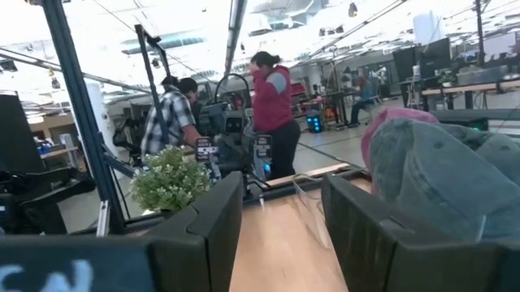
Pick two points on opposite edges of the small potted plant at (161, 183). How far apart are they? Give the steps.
Actual size ≈ 15.7 cm
Endpoints: (137, 202), (194, 160)
Size in pixels = √((194 − 137)² + (202 − 160)²) = 71 px
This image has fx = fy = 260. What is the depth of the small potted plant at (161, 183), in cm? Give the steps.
Distance from the camera = focal length × actual size / size in pixels = 260 × 15.7 / 71 = 57.5 cm
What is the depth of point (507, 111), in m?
2.822
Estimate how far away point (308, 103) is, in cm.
578.6
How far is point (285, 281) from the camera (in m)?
0.419
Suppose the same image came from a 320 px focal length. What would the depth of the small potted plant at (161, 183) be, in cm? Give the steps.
Distance from the camera = focal length × actual size / size in pixels = 320 × 15.7 / 71 = 70.8 cm
